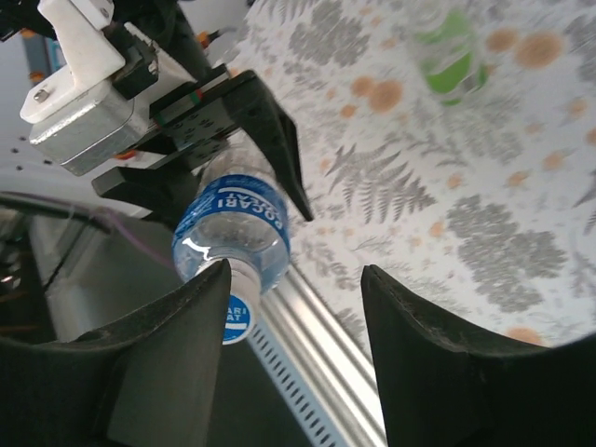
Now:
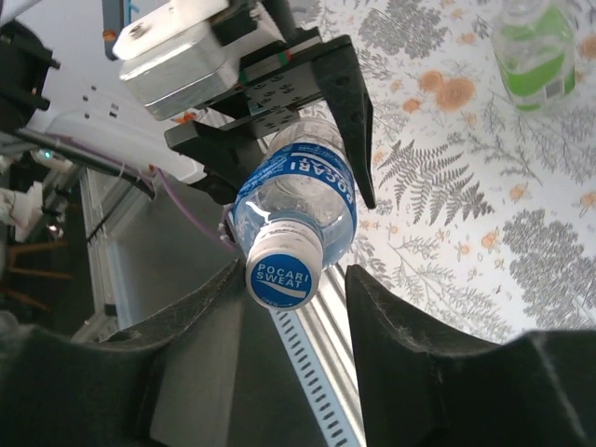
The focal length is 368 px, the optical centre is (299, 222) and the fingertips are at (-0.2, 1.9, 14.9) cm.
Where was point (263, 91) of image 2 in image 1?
[182, 129]
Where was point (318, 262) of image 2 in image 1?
[254, 292]
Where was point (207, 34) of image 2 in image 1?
[109, 92]
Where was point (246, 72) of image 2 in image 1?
[162, 114]
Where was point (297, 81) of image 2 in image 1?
[214, 115]
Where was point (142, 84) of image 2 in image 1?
[53, 145]
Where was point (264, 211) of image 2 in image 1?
[203, 247]
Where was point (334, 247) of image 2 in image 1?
[271, 272]
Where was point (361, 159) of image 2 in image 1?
[291, 179]
